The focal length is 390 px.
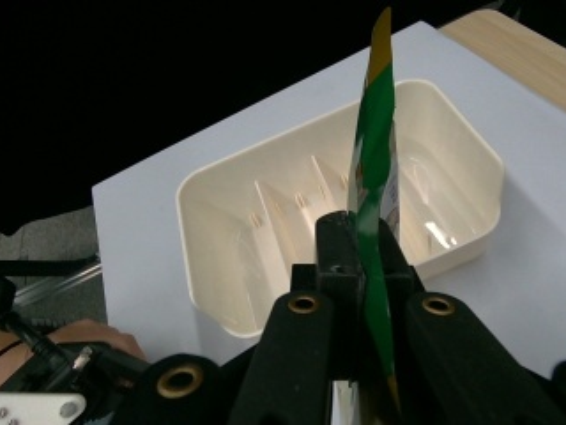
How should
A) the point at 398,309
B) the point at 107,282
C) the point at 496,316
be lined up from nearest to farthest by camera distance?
the point at 398,309, the point at 496,316, the point at 107,282

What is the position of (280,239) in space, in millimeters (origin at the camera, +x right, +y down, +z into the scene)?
(-2, 23, 329)

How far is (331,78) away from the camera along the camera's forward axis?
49.9cm

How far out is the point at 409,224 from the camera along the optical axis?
13.70 inches

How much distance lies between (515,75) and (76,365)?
51.2 centimetres

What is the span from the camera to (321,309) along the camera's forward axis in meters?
0.071

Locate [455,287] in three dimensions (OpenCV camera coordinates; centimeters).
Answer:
(14.0, 6.1, 30.2)

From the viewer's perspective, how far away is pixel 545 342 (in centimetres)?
26.0

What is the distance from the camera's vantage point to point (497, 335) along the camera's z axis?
272 mm

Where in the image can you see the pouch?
(375, 167)

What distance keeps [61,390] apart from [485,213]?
31.1 cm

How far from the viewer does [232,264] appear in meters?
0.364

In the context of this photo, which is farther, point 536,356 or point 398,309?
point 536,356

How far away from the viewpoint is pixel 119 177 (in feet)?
1.678

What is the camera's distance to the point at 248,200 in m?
0.375

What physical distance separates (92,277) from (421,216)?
1281mm

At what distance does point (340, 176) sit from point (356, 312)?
0.304 metres

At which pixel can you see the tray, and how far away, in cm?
(209,190), 35.1 cm

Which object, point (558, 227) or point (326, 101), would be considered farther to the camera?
point (326, 101)
